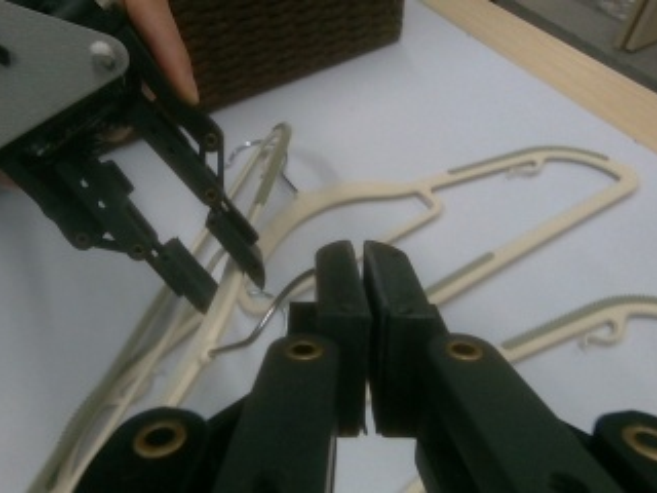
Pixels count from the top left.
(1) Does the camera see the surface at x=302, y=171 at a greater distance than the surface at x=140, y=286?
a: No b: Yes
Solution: b
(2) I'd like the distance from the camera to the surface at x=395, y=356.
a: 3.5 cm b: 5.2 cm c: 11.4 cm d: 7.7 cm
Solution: d
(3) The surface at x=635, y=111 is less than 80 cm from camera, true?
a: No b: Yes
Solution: b
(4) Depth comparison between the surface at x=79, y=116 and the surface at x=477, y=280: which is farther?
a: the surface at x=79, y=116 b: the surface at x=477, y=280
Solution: b
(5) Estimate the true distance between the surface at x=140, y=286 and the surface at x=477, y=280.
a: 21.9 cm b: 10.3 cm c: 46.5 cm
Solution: a
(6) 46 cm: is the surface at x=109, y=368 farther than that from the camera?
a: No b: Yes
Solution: a
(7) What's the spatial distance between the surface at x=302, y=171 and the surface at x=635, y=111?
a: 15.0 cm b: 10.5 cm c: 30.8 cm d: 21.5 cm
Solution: c
